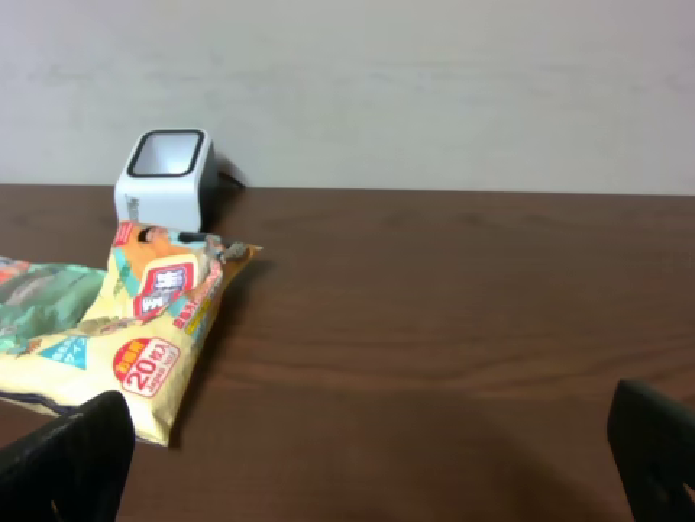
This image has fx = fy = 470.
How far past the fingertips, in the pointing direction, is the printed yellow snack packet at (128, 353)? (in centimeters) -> 16.6
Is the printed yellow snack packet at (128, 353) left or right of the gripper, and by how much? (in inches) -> left by 5.7
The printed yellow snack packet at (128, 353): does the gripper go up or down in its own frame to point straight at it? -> down
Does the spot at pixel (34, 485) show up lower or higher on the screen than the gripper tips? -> lower
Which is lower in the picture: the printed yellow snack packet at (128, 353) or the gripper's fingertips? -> the gripper's fingertips
